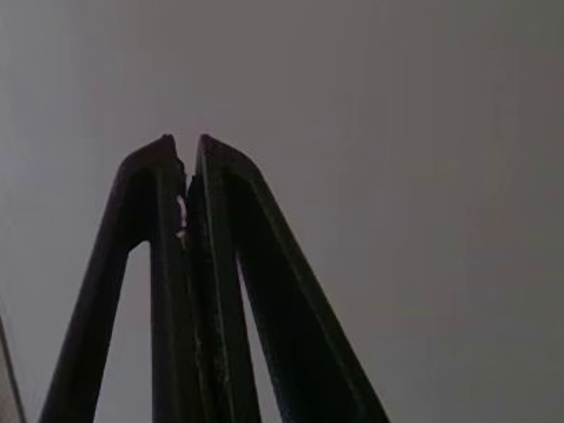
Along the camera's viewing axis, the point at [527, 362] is 30.5 inches out.
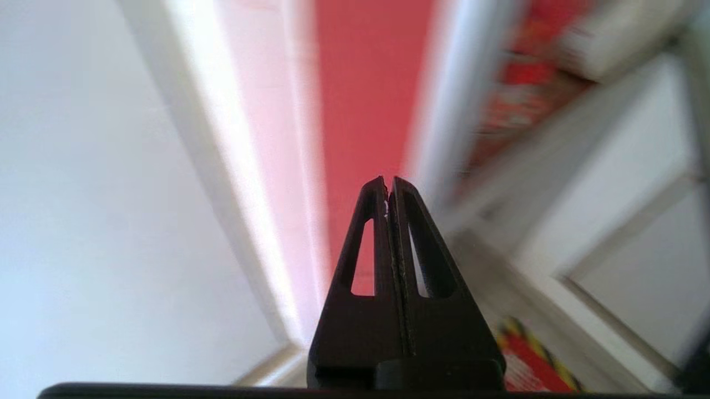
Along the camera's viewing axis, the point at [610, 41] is 18.8 inches out.
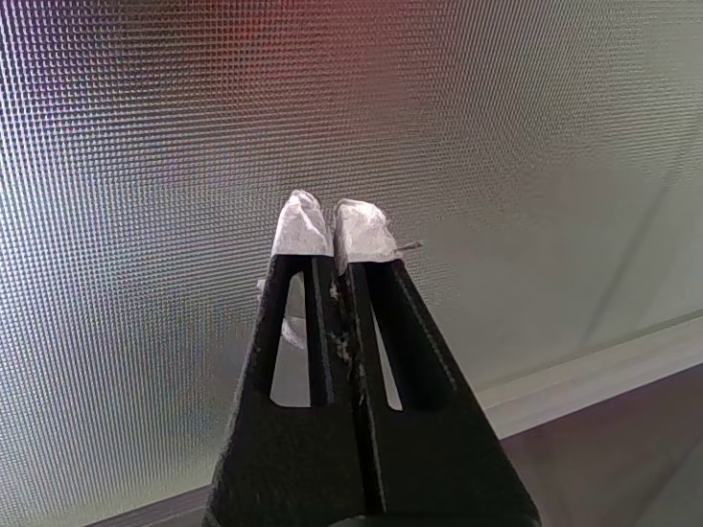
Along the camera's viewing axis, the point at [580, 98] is 11.7 inches out.
